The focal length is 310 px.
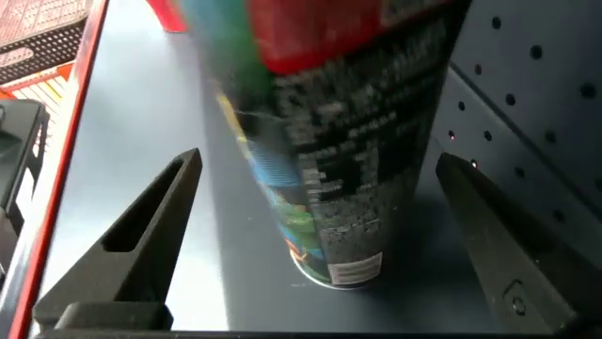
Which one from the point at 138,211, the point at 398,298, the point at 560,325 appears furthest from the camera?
the point at 398,298

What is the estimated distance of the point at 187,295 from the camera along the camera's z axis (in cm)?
19.2

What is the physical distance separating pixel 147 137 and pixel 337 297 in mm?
216

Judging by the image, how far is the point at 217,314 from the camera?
0.183 m

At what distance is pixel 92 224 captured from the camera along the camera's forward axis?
232mm

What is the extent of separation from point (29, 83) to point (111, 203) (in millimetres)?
598

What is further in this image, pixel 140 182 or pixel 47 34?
pixel 47 34

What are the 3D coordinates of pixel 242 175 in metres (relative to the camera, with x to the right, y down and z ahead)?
(-0.045, 0.004, 0.240)

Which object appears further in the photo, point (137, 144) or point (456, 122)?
point (137, 144)

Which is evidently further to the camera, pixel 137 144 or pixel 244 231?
pixel 137 144

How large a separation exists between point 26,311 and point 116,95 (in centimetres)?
20.9

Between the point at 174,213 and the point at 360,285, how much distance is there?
0.124 m

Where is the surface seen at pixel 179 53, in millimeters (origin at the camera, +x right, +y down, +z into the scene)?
(-136, -132, 346)

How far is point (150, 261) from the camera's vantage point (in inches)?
3.07

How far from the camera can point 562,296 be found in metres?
0.065

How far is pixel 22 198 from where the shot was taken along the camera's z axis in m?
0.399

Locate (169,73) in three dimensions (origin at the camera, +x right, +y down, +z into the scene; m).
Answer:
(-0.139, -0.103, 0.327)

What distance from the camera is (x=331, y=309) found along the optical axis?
17.7 centimetres

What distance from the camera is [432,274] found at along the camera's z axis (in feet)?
0.584

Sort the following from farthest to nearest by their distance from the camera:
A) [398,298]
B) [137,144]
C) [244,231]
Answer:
1. [137,144]
2. [244,231]
3. [398,298]

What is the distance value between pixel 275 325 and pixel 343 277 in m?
0.057

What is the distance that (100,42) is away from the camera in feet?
1.268

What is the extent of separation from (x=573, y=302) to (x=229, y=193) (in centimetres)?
20.2
